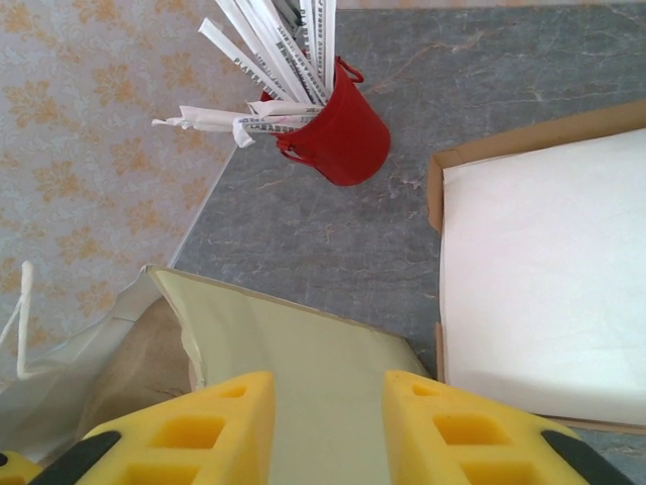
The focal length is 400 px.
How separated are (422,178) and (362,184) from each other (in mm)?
69

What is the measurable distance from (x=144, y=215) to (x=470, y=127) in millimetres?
478

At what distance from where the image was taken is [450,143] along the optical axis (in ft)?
1.312

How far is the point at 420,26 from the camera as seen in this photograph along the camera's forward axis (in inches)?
18.68

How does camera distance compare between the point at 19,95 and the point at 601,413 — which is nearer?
the point at 601,413

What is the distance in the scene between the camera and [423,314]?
1.175ft

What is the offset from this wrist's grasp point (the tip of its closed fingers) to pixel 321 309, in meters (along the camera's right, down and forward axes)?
(-0.006, 0.039, 0.323)

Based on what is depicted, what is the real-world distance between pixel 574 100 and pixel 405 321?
25.0 cm

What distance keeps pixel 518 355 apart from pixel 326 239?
0.228 metres

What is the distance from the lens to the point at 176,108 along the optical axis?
0.579m

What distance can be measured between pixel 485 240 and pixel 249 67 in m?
0.273

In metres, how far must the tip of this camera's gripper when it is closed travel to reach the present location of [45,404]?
0.161

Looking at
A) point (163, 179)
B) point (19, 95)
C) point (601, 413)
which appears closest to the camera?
point (601, 413)

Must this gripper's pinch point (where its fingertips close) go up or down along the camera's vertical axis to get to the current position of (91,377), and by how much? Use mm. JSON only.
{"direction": "down", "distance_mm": 29}

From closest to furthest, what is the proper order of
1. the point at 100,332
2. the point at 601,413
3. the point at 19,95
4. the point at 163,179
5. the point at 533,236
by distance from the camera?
the point at 100,332
the point at 601,413
the point at 533,236
the point at 19,95
the point at 163,179

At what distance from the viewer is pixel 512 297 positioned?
295 mm

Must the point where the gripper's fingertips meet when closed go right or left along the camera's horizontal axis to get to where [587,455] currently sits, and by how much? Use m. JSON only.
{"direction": "right", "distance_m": 0.038}

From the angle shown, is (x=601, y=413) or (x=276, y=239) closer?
(x=601, y=413)

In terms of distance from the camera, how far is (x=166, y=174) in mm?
603

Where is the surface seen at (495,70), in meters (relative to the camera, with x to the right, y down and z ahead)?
(0.172, -0.173, 0.401)

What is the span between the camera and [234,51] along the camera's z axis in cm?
37.8

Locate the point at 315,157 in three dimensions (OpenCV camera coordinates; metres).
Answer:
(-0.012, -0.082, 0.395)

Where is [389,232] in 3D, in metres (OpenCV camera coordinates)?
(0.063, -0.006, 0.404)

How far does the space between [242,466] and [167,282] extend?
0.104 m

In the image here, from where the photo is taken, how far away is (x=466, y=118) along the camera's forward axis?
400mm

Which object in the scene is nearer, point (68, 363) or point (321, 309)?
point (68, 363)

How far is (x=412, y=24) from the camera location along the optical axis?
0.483 metres
